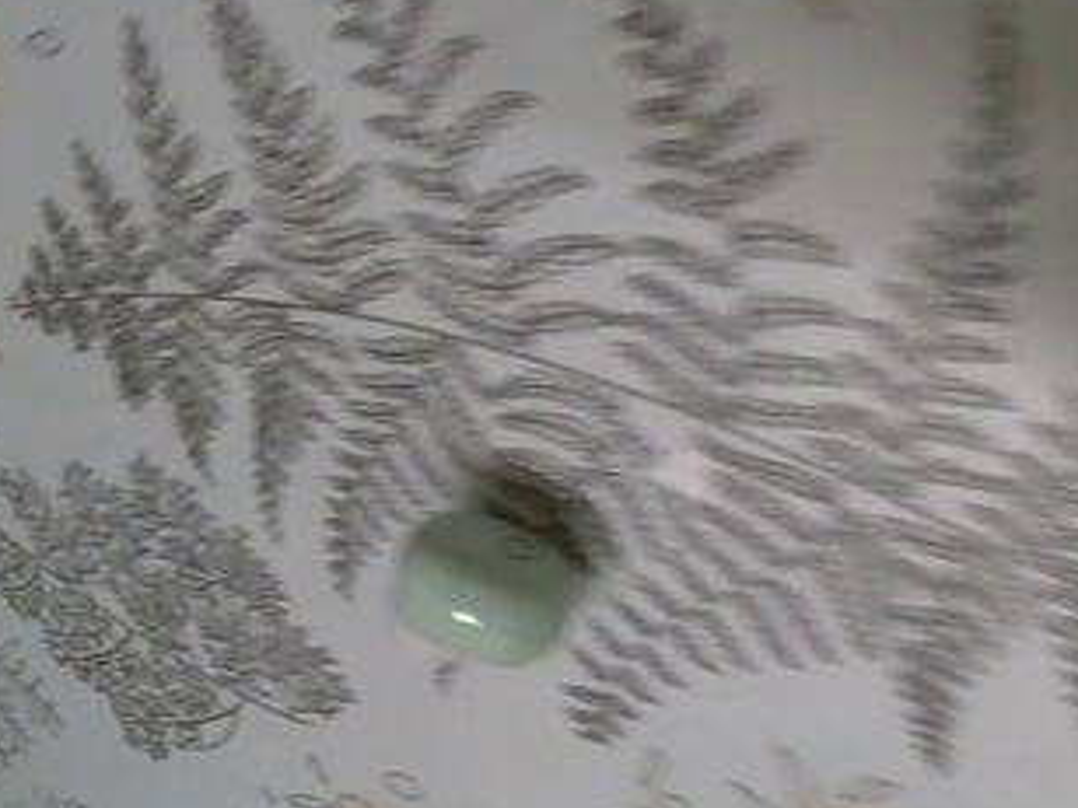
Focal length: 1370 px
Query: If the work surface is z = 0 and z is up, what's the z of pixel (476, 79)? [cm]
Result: approximately 0.0 centimeters
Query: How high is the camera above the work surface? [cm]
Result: approximately 11.5 centimeters
